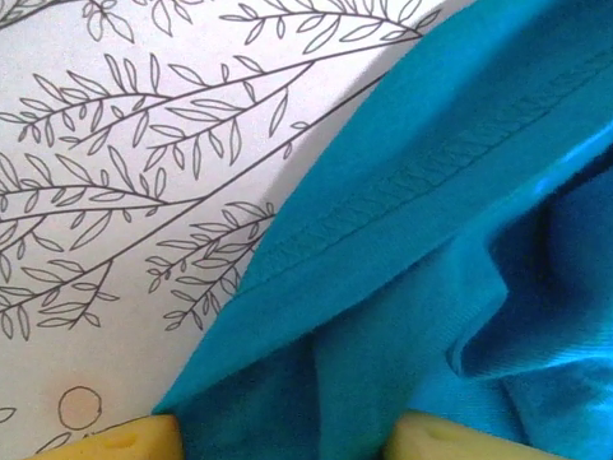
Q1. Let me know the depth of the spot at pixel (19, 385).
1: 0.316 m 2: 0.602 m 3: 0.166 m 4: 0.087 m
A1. 4: 0.087 m

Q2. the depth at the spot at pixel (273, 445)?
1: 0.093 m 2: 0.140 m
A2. 1: 0.093 m

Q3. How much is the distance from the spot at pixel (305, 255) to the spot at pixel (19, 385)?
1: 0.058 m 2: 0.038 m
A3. 1: 0.058 m

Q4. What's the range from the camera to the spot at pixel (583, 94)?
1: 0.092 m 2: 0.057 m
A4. 1: 0.092 m

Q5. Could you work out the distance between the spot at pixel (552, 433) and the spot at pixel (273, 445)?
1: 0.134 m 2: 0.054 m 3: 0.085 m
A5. 2: 0.054 m

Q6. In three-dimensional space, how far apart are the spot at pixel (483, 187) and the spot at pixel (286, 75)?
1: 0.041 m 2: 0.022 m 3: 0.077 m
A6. 1: 0.041 m

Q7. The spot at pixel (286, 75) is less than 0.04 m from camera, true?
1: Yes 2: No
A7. 2: No

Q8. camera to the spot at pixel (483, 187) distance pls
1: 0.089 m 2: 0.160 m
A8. 1: 0.089 m

